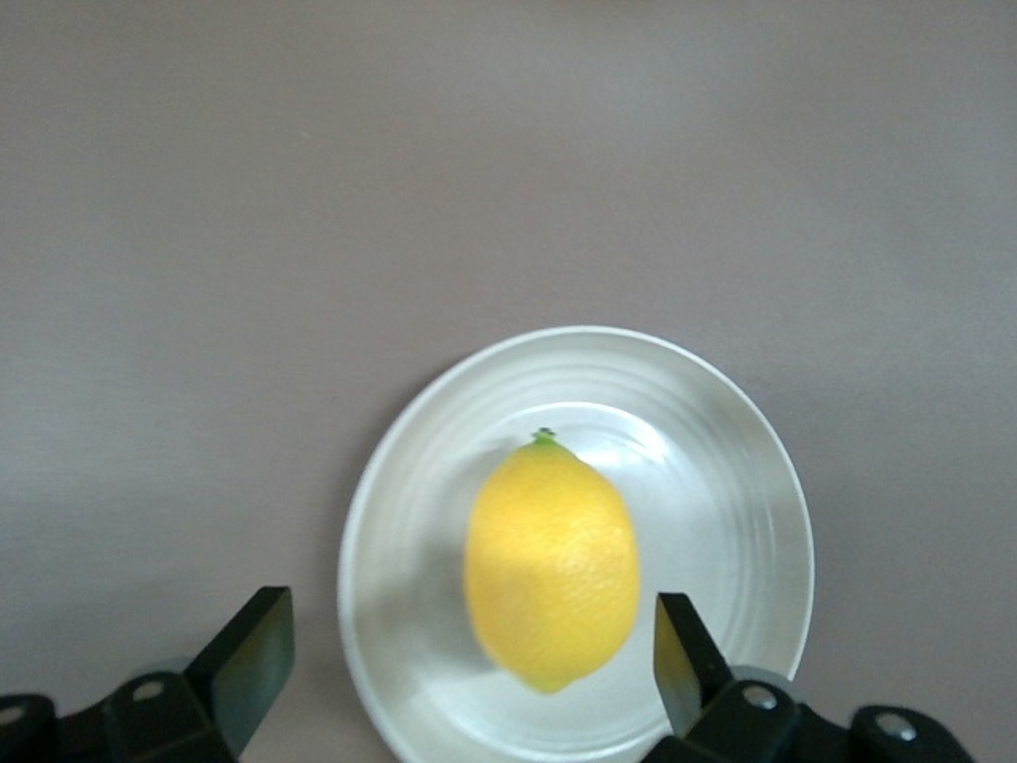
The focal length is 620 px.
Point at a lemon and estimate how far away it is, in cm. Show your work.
Pixel: (552, 555)
Opposite edges: (475, 500), (625, 640)
Size in the image = √((625 − 475)² + (640 − 500)²) = 205 px
Actual size ≈ 6.7 cm
Distance from the camera = focal length × actual size ÷ size in the image = 620 × 6.7 ÷ 205 = 20.3 cm
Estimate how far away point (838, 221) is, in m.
0.31
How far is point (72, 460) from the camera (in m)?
0.23
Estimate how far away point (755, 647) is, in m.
0.25
